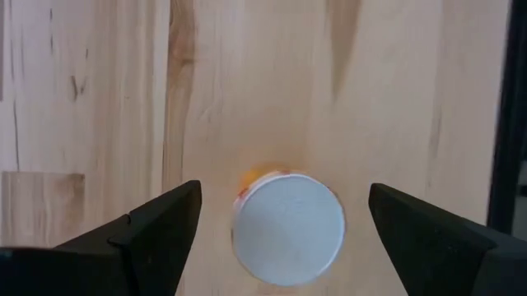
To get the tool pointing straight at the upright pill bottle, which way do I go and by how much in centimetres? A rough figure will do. 0 cm left; 1 cm down
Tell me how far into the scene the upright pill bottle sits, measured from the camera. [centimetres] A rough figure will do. 11 cm
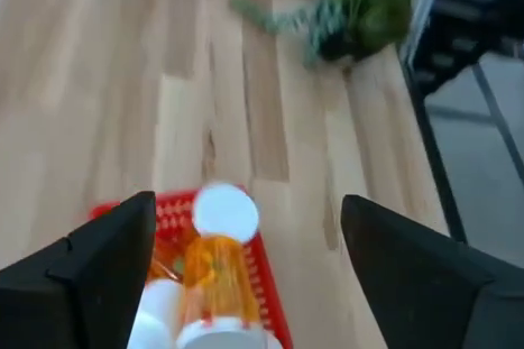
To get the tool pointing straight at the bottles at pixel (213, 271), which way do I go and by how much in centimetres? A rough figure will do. 1 cm left; 7 cm down
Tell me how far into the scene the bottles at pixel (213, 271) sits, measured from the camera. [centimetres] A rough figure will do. 20 cm
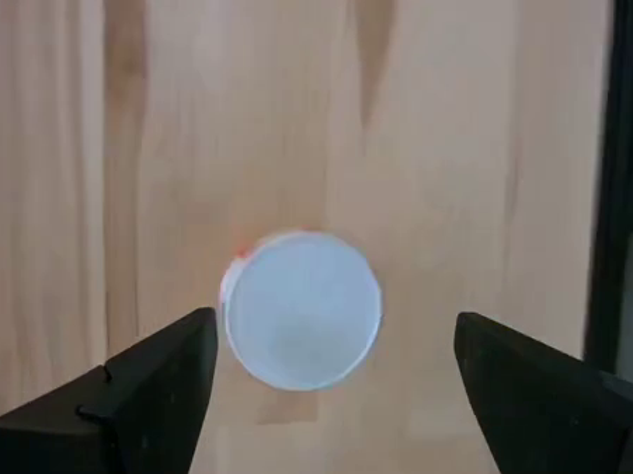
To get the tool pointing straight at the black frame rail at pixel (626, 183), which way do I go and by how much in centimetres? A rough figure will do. 16 cm right; 1 cm up
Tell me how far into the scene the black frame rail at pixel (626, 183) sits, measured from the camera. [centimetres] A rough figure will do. 23 cm
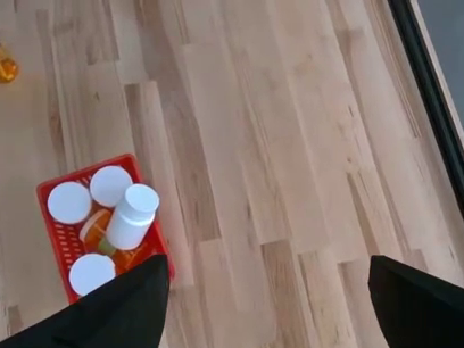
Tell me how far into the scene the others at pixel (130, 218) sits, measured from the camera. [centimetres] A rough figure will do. 38 cm
